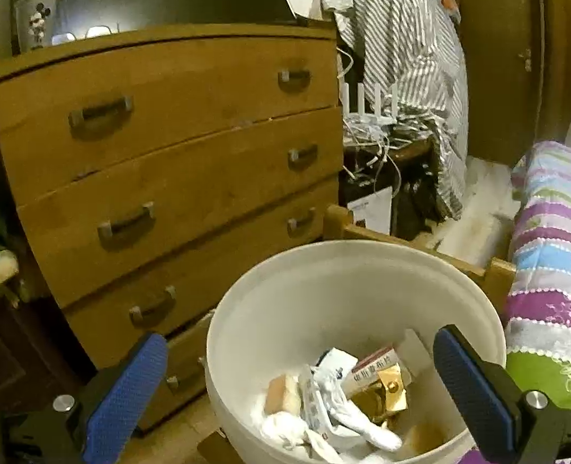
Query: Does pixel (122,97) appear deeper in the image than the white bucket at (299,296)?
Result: Yes.
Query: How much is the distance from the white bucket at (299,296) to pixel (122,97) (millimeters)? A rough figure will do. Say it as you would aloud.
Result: Four hundred two millimetres.
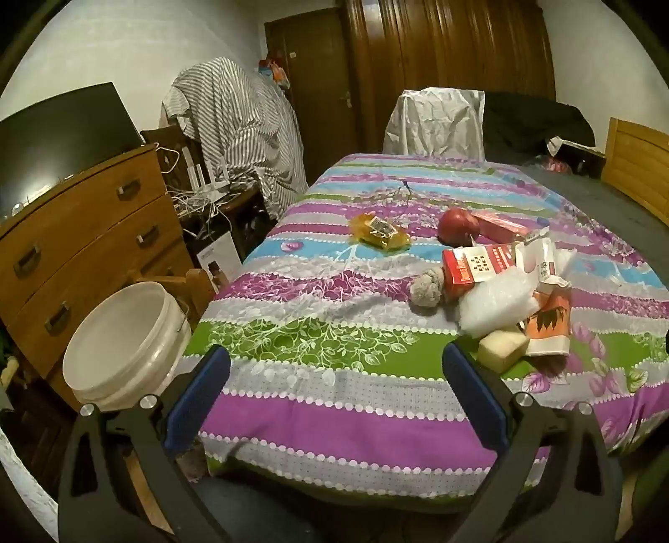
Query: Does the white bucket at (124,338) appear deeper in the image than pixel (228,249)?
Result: No.
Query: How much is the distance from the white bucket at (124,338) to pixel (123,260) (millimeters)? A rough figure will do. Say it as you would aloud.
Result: Four hundred thirteen millimetres.
